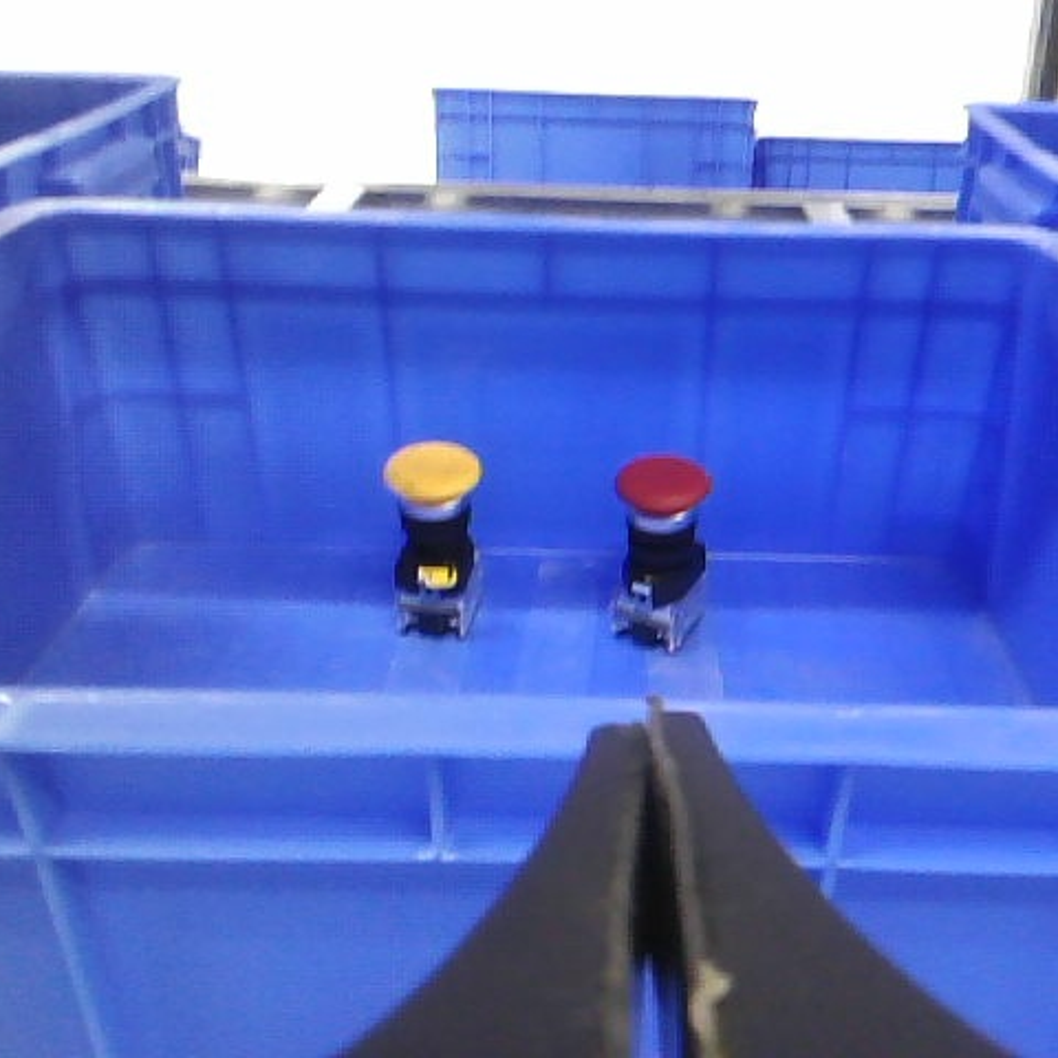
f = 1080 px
- How far into the scene is the red button @ (662, 486), counting from the camera?
Options: 0.9 ft | 0.6 ft | 1.4 ft
- 1.4 ft
- depth of the blue crate @ (510, 137)
Options: 4.7 ft | 17.9 ft | 34.9 ft | 9.2 ft
- 4.7 ft
- What's the depth of the blue box @ (790, 164) in this frame?
Options: 2.1 ft | 5.1 ft | 3.2 ft
- 5.1 ft
- Let me check the distance from the red button @ (662, 486) to the blue box @ (790, 164).
Options: 2.1 ft | 4.1 ft
- 4.1 ft
